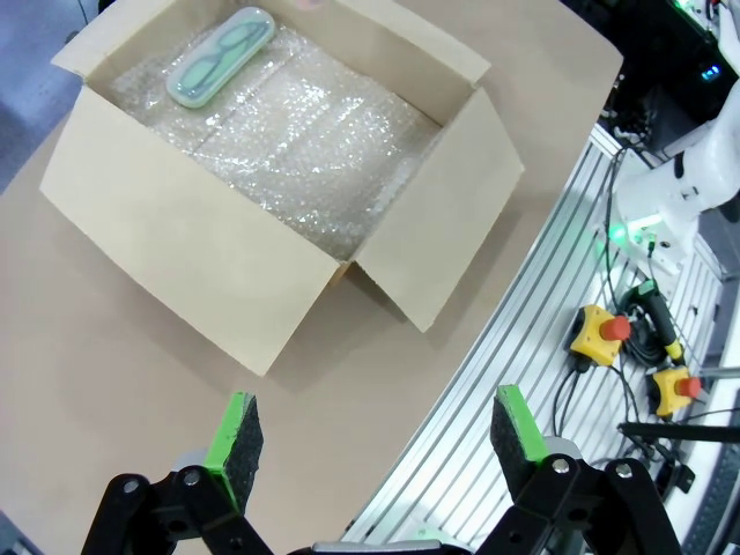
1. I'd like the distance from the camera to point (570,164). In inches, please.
It's roughly 21.4in from the lens.
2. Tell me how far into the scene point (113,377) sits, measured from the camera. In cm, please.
It's 38.6cm away.
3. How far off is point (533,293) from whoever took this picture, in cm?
About 65.4cm from the camera.
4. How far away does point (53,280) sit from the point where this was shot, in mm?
I'd say 390mm.
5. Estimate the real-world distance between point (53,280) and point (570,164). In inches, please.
Close to 27.4in.
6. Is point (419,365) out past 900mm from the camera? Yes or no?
No.
